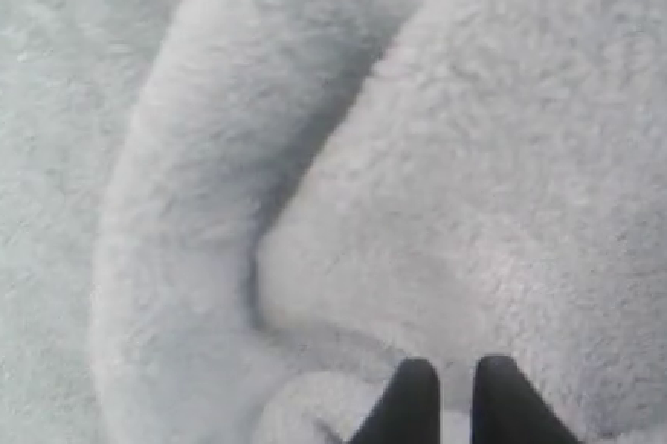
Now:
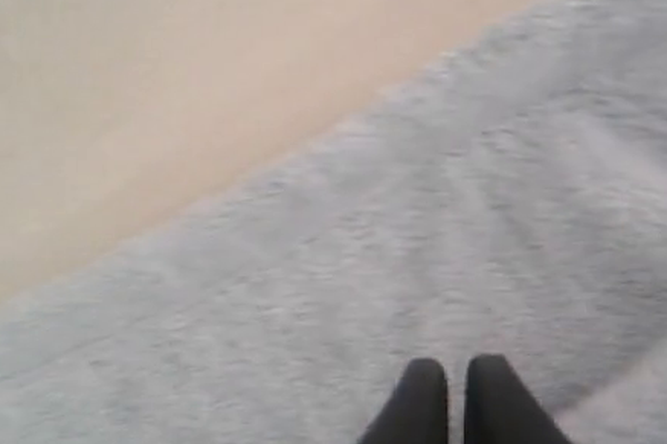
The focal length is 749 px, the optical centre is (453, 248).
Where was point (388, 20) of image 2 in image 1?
out of view
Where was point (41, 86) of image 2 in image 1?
out of view
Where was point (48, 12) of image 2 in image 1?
out of view
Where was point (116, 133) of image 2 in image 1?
out of view
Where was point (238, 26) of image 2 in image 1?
out of view
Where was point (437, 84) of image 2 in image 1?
out of view
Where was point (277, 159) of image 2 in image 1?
out of view
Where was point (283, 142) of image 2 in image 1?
out of view
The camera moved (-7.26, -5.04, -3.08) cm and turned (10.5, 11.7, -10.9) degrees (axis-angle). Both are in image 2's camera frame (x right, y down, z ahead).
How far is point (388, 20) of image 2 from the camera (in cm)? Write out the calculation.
Same point in image 1: out of view, so can't triangulate
Depth by eye ≈ 18.2 cm
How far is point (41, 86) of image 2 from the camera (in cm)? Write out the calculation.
Same point in image 1: out of view, so can't triangulate
Depth by eye ≈ 20.2 cm
